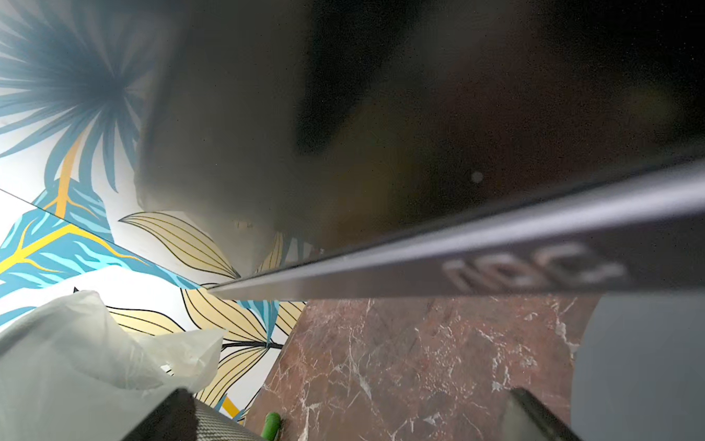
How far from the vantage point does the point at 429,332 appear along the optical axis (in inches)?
12.94

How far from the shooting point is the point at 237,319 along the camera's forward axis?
0.661m

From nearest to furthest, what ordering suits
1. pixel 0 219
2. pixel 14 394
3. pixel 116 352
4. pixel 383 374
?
pixel 14 394 < pixel 116 352 < pixel 383 374 < pixel 0 219

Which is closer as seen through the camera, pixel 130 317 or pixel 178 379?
pixel 178 379

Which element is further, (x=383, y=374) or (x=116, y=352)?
(x=383, y=374)

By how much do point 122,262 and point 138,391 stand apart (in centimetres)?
43.2

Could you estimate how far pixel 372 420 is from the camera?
1.091 feet

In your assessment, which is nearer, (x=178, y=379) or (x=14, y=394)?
(x=14, y=394)

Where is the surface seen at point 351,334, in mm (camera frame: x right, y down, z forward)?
(-1, 133, 449)

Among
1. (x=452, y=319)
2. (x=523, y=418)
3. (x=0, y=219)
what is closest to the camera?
(x=523, y=418)

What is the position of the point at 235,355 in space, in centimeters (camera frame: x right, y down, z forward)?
(-21.7, 23.2, 66.0)

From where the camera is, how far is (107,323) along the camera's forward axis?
0.870ft

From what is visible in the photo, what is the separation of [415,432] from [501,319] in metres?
0.107

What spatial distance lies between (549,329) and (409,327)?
14.6 centimetres

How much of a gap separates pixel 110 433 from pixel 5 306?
517mm

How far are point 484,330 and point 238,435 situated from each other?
0.212 m

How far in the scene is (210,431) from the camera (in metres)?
0.270

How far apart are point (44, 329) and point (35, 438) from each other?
0.068 meters

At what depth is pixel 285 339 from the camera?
695 millimetres

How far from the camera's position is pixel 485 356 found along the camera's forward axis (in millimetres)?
265

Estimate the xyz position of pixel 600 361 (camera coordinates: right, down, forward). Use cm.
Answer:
(12.8, 6.7, 18.7)

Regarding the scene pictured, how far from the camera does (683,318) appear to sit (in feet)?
0.543

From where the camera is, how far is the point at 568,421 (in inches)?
7.76
